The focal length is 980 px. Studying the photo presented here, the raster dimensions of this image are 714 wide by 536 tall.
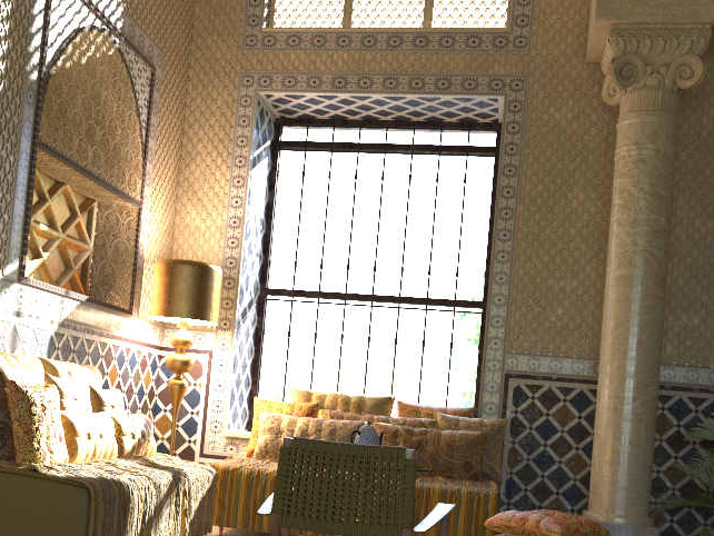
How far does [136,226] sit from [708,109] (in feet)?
20.1

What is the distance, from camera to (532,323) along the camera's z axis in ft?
35.2

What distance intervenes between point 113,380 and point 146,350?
91cm

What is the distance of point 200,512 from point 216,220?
3933 millimetres

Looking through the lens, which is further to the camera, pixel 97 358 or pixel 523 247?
pixel 523 247

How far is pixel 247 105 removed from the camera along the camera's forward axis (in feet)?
38.1

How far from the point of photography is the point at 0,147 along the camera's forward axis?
759cm

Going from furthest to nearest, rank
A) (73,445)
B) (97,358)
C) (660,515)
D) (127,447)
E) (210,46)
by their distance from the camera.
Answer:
(210,46), (660,515), (97,358), (127,447), (73,445)

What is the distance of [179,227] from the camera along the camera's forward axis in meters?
11.5

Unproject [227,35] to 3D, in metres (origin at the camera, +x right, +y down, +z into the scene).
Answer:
(-1.53, -2.71, 11.80)

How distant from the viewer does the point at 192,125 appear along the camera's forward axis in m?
11.7

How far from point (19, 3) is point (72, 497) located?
393 cm

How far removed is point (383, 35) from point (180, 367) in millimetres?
4409

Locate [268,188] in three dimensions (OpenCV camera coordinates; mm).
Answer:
(-1106, -982, 12389)

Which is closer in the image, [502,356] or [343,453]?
[343,453]

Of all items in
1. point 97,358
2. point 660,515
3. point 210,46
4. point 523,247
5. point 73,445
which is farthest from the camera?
point 210,46

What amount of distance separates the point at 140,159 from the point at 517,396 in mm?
4733

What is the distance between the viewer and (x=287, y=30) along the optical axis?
11.7 metres

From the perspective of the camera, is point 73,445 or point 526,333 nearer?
point 73,445

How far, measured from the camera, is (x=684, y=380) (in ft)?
34.1

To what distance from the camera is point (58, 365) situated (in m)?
8.22

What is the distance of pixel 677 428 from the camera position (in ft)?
33.9

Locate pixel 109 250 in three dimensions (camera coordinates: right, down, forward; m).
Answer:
(-2.55, -0.18, 10.10)
